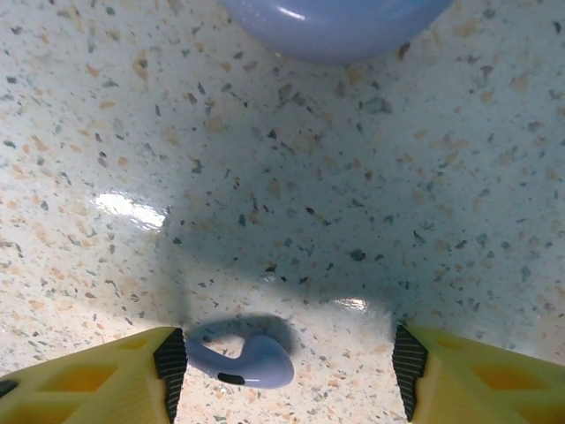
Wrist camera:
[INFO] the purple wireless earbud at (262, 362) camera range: 9.1 centimetres
